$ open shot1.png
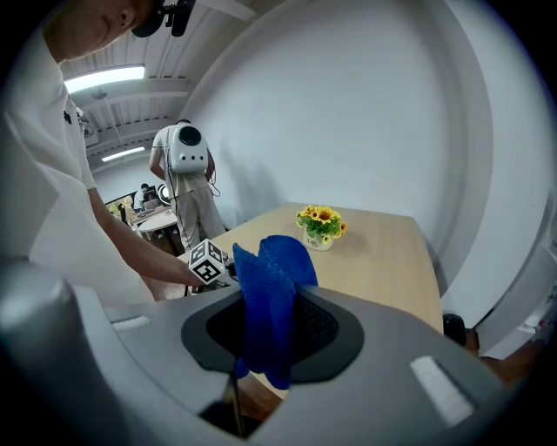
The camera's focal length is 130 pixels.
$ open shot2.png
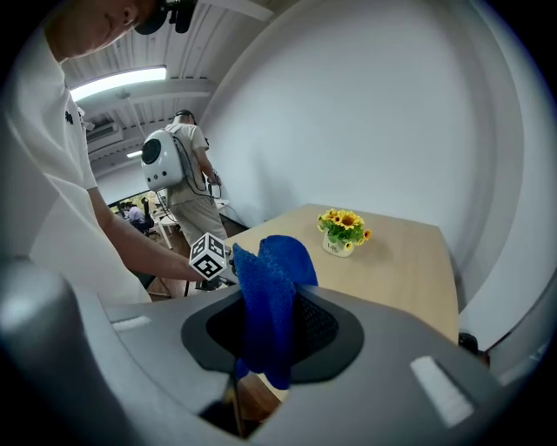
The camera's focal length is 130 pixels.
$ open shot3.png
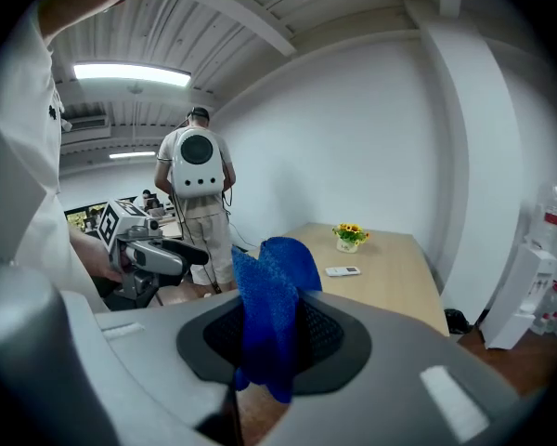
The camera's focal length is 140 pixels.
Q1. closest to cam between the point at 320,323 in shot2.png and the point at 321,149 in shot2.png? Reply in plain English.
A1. Going with the point at 320,323 in shot2.png.

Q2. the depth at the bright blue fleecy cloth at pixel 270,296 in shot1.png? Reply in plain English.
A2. Depth: 7.9cm.

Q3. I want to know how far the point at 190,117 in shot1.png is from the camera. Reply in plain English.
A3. I'd estimate 164.5cm.

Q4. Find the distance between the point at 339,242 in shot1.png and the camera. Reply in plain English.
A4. The point at 339,242 in shot1.png sits about 55.2cm away.

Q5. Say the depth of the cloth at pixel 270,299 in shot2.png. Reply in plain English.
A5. Approximately 7.8cm.

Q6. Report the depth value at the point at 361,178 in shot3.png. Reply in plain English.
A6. Maybe 105.8cm.

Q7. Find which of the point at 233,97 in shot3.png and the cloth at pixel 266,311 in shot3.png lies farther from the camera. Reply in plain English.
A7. The farther one is the point at 233,97 in shot3.png.

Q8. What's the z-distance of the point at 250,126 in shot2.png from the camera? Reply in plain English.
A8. 127.0cm, roughly.

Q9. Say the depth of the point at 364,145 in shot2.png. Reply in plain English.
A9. Around 65.4cm.

